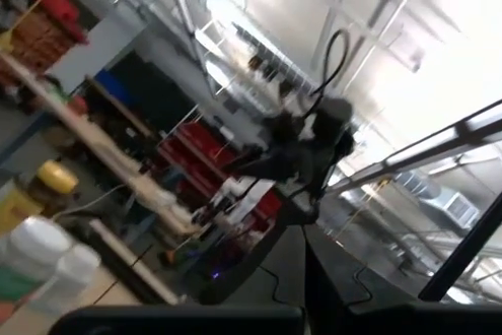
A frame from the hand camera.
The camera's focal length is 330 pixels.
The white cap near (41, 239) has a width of 4.8 cm.
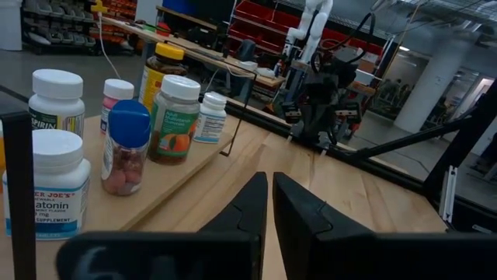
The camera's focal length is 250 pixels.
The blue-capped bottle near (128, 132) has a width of 4.2 cm.
